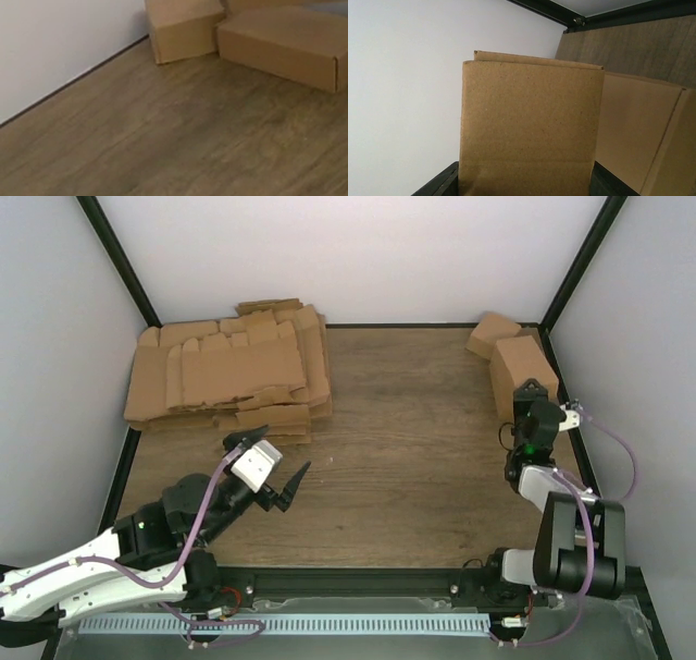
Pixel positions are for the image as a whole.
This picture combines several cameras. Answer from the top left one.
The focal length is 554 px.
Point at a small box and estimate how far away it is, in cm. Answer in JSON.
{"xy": [183, 24], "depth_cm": 77.3}
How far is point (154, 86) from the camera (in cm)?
76.2
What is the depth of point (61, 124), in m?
0.737
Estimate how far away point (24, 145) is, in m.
0.719
